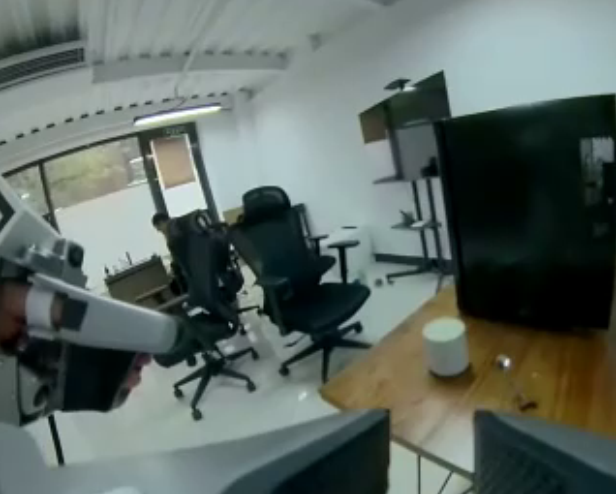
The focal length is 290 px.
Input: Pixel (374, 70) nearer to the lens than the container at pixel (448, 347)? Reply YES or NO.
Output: NO
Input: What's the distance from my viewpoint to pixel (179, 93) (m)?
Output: 4.36
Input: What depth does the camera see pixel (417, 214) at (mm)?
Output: 2577
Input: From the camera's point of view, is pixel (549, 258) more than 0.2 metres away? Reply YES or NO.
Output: YES
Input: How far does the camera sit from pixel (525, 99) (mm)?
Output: 1538
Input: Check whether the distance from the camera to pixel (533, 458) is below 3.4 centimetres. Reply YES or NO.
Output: NO
